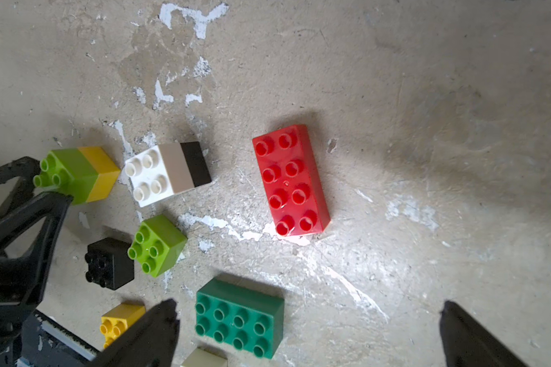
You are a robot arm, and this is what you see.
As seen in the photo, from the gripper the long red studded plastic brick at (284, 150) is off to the left.
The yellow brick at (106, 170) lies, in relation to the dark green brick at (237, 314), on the left side of it in the image.
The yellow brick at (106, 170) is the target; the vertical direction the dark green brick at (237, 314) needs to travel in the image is up.
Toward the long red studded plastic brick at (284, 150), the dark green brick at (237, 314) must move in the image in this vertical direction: up.
